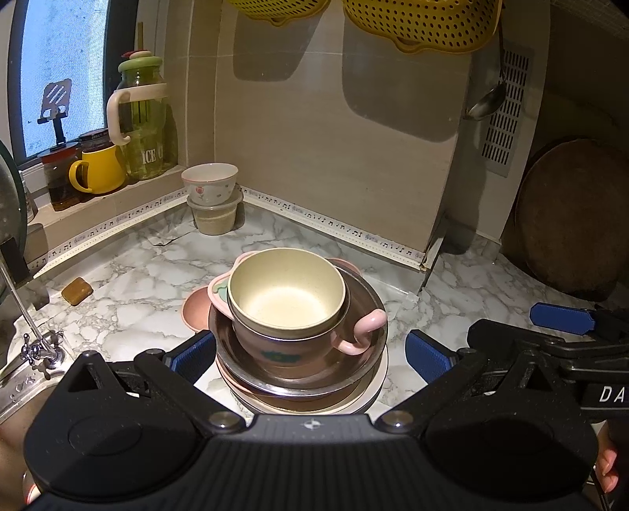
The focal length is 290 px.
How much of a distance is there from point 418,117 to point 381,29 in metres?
0.142

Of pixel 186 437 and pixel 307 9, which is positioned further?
pixel 307 9

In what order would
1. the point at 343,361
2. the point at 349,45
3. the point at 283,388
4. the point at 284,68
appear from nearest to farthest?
the point at 283,388 < the point at 343,361 < the point at 349,45 < the point at 284,68

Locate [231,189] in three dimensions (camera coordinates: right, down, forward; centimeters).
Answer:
(-15.4, -13.9, 55.0)

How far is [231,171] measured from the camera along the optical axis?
1.883 feet

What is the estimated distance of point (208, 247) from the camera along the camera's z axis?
1.801 ft

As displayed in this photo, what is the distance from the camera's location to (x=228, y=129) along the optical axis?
56.7 cm

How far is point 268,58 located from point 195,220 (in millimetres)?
357

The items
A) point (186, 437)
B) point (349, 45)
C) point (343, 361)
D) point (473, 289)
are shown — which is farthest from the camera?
point (473, 289)

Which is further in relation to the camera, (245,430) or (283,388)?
(283,388)

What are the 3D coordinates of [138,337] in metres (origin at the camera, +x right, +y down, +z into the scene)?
(-0.239, 0.108, 0.351)

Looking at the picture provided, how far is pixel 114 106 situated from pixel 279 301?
1.350 feet

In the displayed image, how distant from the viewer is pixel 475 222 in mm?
609

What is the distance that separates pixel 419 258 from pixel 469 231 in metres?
0.252

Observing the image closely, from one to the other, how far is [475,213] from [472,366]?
24.86 inches

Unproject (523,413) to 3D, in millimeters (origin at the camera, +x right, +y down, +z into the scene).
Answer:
(51, 36, 49)

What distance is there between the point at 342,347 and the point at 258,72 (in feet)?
1.611

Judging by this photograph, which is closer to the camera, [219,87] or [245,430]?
[245,430]

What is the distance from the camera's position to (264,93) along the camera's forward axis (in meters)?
0.481

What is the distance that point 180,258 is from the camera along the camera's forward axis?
0.511 metres

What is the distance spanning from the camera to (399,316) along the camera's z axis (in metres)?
0.444

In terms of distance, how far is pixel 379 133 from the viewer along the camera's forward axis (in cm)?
40.9

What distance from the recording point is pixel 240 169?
60.2 cm
